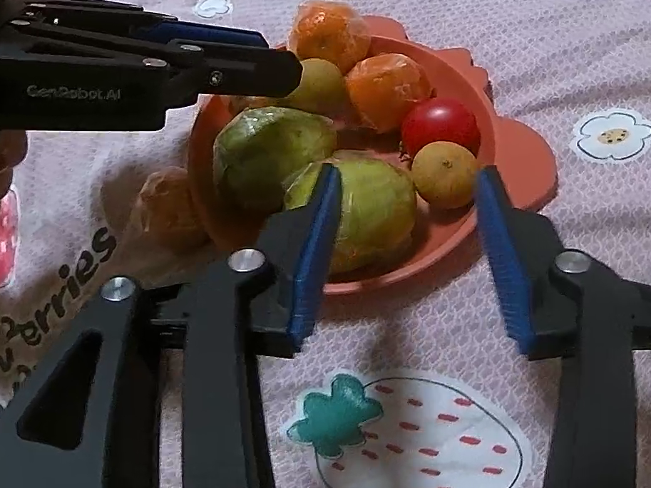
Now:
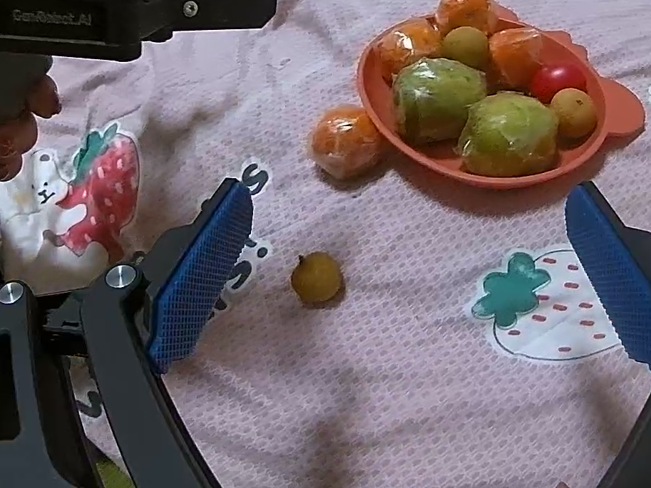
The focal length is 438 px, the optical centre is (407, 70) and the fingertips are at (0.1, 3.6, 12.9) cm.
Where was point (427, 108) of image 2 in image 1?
[237, 178]
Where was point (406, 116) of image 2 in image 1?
[219, 186]
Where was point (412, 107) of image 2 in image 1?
[222, 176]
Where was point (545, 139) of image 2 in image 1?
[385, 225]
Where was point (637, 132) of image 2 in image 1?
[544, 200]
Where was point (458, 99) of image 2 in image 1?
[278, 165]
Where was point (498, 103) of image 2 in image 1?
[317, 176]
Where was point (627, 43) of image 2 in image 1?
[551, 58]
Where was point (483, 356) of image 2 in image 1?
[298, 486]
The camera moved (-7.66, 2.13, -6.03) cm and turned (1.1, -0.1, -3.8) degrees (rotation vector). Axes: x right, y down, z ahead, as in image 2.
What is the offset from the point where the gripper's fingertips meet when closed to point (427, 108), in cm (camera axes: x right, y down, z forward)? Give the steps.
Same point in image 1: (237, 178)
Lens distortion: large, but it mostly cancels out here
Corrected for the turn = (237, 178) rotated by (-1.1, 0.1, 3.8) degrees = (230, 175)
Parallax in x = 230 - 427 = -197 px
Pixels from centre = 230 - 407 = -177 px
Depth = (focal length · move right - pixels from centre · move ahead) / parallax = (438 · (-7.66) - (-177) · (-6.03)) / (-197) = (-3355.08 - 1067.31) / (-197) = -4422.39 / (-197) = 22.4 cm
Right of the camera = (x - centre x) · depth / focal length = (427 - 407) · 22.4 / 438 = 1.0 cm
Down from the camera = (y - centre y) · depth / focal length = (108 - 70) · 22.4 / 438 = 1.9 cm
From the fingertips = (right, down, depth) - fingertips = (1.0, 1.9, 22.4) - (0.1, 3.6, 12.9) = (0.9, -1.7, 9.5) cm
Would the fingertips close on that exact spot? no
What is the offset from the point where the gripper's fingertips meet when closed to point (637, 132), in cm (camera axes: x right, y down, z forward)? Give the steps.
Same point in image 1: (544, 200)
Lens distortion: too large to triangulate
Depth ≈ 21.1 cm
Right of the camera ≈ 12.4 cm
Down from the camera ≈ 3.4 cm
From the fingertips = (right, down, depth) - fingertips = (12.4, 3.4, 21.1) - (0.1, 3.6, 12.9) = (12.3, -0.2, 8.2) cm
Would the fingertips close on that exact spot? no
